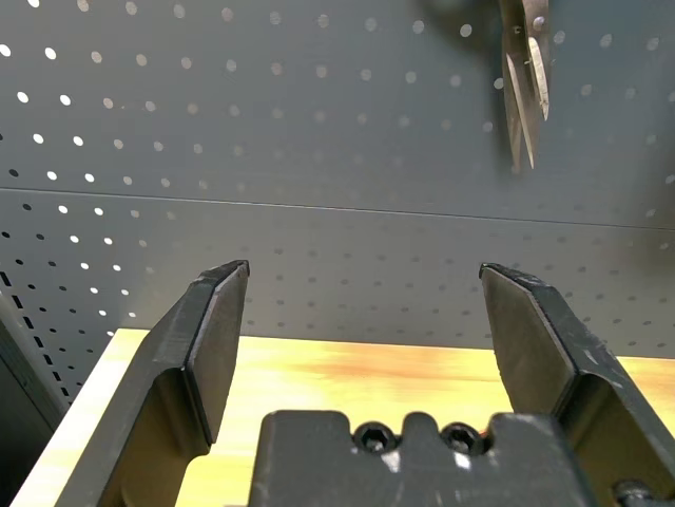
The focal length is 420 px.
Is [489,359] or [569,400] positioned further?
[489,359]

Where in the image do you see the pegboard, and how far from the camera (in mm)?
[264,136], 241 mm

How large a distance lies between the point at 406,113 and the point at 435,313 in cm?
15.8

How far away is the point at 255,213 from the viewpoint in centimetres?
27.0

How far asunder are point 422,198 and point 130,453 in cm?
22.6

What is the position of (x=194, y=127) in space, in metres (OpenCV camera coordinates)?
(-0.080, -0.073, 0.238)

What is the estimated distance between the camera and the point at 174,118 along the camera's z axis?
0.773 feet

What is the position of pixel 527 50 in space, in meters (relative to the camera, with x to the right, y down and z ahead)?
(0.091, -0.096, 0.193)

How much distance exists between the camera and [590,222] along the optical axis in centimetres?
27.4

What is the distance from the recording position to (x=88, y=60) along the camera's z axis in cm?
21.9

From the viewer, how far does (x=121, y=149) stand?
0.247 metres

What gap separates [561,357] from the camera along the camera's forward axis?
3.18 inches

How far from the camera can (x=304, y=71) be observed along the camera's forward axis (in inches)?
8.65

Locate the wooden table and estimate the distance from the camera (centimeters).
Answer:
(348, 385), 31.0 centimeters

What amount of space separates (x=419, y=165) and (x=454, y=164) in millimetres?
21

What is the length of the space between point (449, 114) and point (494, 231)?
0.088 metres

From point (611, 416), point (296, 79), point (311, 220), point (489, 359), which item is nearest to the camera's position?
point (611, 416)

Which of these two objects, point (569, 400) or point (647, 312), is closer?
point (569, 400)

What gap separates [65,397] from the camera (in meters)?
0.385
